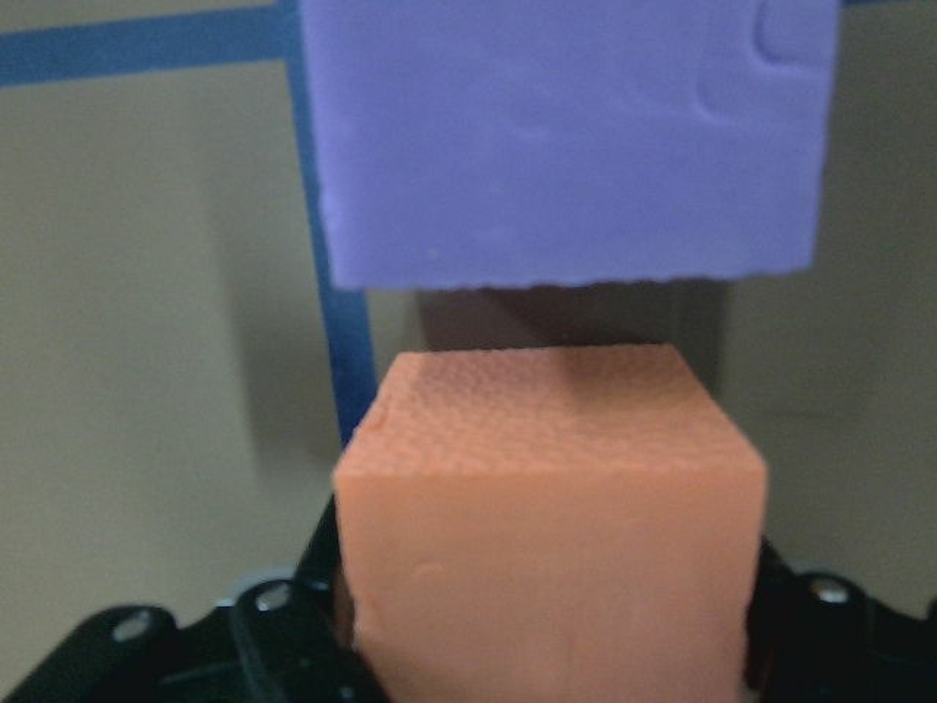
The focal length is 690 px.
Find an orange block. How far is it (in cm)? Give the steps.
Position in the image: (551, 508)
Endpoints: (340, 524), (760, 524)
Apparent size = 760 - 340 = 420 px
Real size ≈ 6.1 cm
Distance = focal length * real size / apparent size = 690 * 6.1 / 420 = 10.0 cm
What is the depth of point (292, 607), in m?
0.108
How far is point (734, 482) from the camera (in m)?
0.098
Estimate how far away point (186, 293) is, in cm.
14.7
